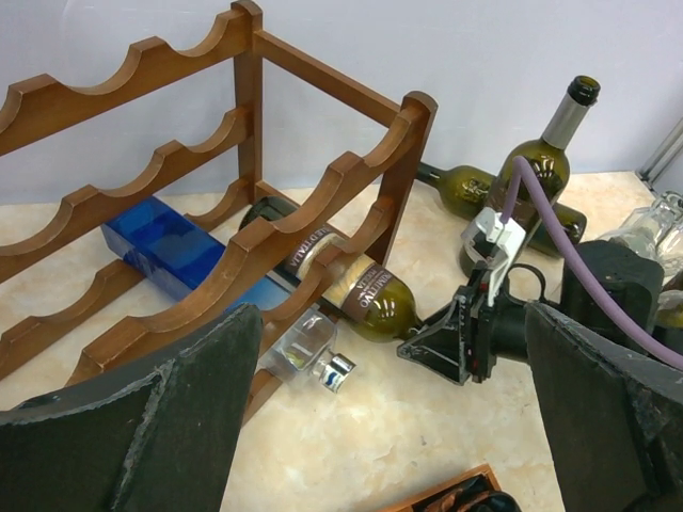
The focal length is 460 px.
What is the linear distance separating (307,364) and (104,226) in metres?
0.267

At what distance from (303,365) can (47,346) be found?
0.269 m

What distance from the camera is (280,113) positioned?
0.612 meters

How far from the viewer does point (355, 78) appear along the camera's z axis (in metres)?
0.596

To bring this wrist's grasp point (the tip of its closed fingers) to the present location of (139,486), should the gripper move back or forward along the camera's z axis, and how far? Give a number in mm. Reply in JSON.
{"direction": "back", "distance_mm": 65}

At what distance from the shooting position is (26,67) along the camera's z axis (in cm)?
50.5

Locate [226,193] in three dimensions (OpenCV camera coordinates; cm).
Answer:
(-15.3, -8.4, 64.4)

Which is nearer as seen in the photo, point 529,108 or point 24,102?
point 24,102

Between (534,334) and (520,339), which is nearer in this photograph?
(534,334)

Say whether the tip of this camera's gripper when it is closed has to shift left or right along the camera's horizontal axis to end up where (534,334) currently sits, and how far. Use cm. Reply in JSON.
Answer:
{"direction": "right", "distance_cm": 4.3}

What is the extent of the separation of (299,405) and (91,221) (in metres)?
0.270

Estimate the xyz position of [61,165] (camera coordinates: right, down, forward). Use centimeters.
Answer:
(-34.1, -11.1, 60.2)

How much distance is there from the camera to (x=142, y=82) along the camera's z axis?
0.409m

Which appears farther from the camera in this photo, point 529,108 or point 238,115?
point 529,108

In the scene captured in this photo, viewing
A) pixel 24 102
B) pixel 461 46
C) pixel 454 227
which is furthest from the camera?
pixel 454 227

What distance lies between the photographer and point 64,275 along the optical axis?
0.558 metres

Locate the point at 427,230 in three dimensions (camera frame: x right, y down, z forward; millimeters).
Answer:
(129, -37, 679)

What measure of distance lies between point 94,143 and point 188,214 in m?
0.135

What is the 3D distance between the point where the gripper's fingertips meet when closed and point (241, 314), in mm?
46

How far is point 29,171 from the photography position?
0.595m

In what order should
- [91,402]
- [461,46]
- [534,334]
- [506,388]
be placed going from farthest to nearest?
1. [461,46]
2. [506,388]
3. [534,334]
4. [91,402]

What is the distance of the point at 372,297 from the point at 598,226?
0.494 metres

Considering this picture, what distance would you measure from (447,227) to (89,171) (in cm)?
48.7

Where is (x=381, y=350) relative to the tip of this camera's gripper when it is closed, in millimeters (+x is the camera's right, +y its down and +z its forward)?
(32, 92, 397)

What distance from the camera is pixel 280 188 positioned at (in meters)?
0.704

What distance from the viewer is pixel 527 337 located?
0.142m

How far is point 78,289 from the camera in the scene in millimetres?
550
